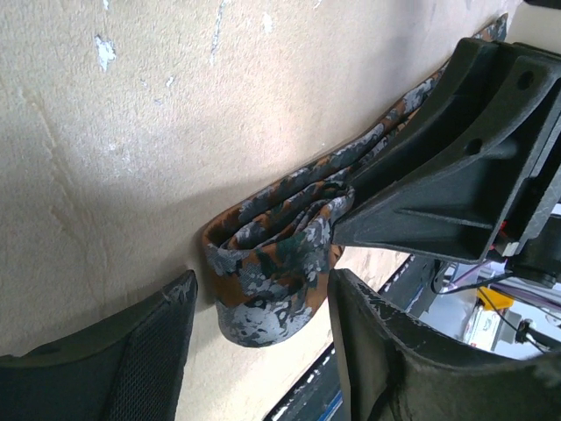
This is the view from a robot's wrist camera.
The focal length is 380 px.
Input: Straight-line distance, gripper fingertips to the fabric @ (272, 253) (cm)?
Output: The gap is 1.0 centimeters.
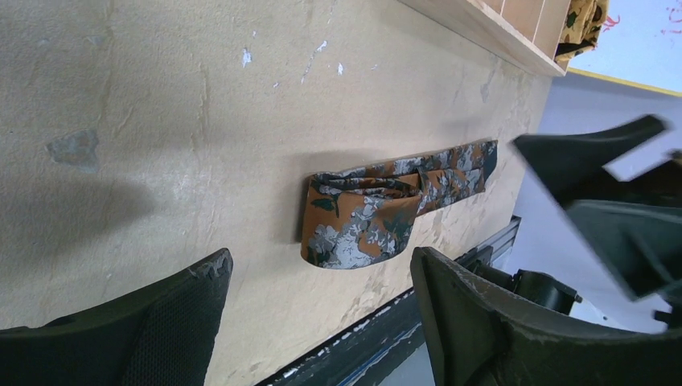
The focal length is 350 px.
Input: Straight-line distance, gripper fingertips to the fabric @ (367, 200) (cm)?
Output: The gap is 6.9 centimeters.
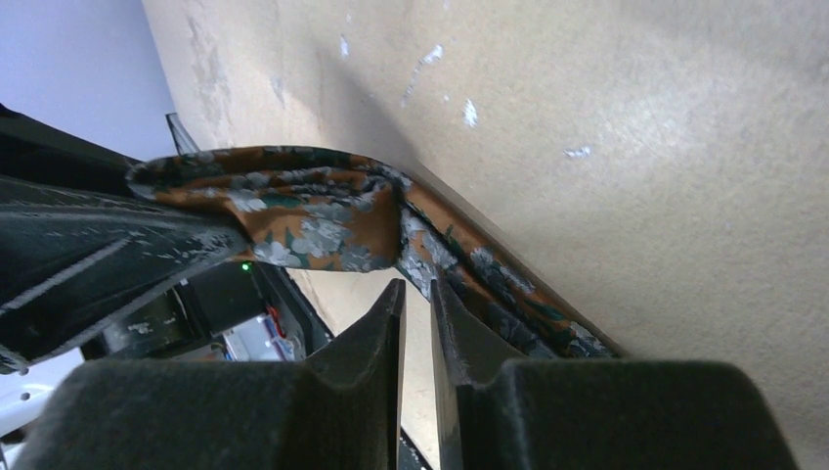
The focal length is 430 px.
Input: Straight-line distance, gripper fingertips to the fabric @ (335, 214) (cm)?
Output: The gap is 3.7 centimeters.
